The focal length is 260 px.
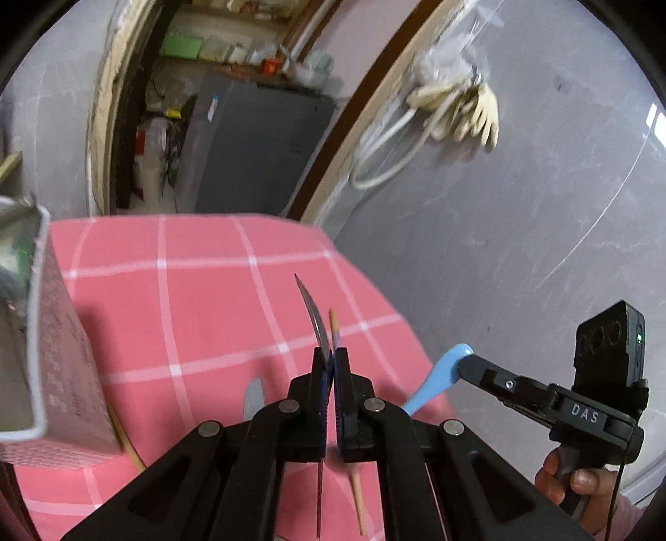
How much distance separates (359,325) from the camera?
0.294 m

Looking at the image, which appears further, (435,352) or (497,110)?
(435,352)

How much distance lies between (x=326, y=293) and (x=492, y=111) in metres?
0.644

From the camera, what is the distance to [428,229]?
27.27 inches

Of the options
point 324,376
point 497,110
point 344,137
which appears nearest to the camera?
point 324,376

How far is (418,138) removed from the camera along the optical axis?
626mm

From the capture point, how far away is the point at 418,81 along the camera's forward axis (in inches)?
19.92

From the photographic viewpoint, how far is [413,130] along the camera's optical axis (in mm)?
633

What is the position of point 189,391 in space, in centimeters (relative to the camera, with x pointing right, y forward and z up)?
(-11.5, 17.8, -8.4)

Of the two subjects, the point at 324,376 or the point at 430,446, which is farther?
the point at 324,376

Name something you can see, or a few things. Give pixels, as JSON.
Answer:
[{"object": "metal spoon", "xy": [312, 309]}, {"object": "pink perforated box", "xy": [63, 353]}]

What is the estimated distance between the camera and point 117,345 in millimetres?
161

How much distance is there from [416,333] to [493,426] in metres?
0.396

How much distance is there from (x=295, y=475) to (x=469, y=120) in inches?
29.27

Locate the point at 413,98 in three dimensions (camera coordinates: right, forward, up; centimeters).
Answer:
(22.4, 51.9, 51.2)

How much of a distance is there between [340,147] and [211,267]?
2.187 feet

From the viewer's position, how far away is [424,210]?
27.37 inches

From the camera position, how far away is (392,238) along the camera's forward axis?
2.616 ft
